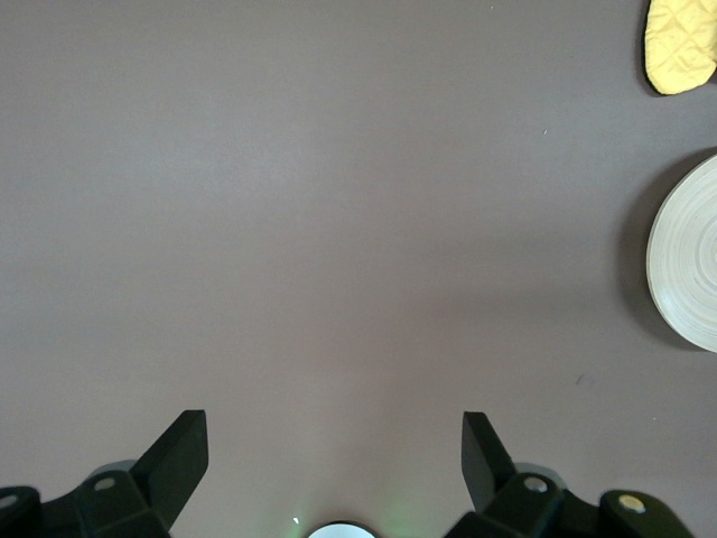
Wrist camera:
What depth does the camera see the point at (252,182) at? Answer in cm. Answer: 62.8 cm
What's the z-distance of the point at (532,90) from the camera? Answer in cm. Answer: 59.6 cm
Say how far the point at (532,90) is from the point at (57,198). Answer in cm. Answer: 70.5 cm
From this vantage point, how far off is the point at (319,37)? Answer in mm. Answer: 590 mm
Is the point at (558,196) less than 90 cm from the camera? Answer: yes
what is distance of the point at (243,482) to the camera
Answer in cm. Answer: 72.0 cm
